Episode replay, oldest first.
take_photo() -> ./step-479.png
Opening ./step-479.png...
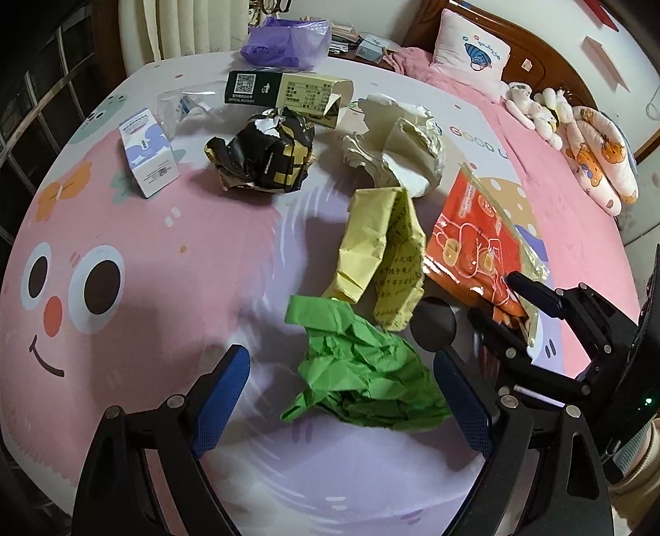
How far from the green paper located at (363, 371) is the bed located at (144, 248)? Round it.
Close to 17 cm.

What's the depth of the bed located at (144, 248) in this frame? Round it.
It's 15 cm away.

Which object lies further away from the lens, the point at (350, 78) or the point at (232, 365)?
Looks like the point at (350, 78).

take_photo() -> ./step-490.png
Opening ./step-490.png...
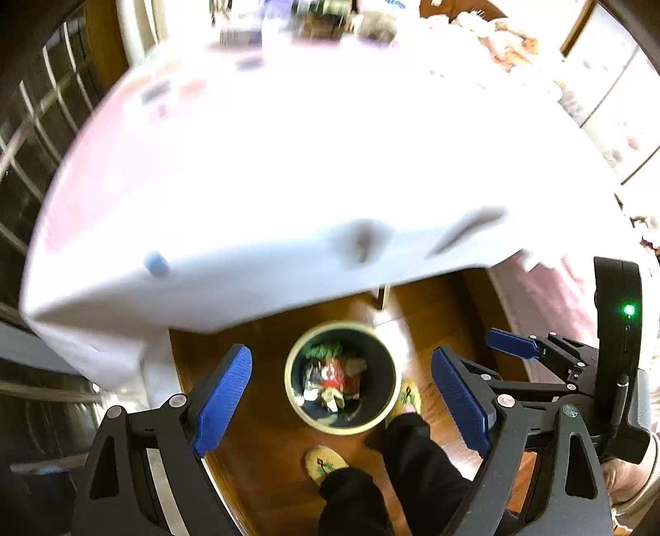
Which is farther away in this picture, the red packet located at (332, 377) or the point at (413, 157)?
The red packet located at (332, 377), I'd say.

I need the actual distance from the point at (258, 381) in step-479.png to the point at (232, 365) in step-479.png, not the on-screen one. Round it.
It's about 4 cm.

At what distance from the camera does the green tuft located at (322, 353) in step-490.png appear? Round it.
Somewhere near 63 cm.

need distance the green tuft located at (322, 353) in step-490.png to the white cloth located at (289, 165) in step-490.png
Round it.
Looks like 54 cm.

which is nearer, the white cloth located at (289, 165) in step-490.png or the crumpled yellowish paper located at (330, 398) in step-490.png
It looks like the white cloth is nearer.

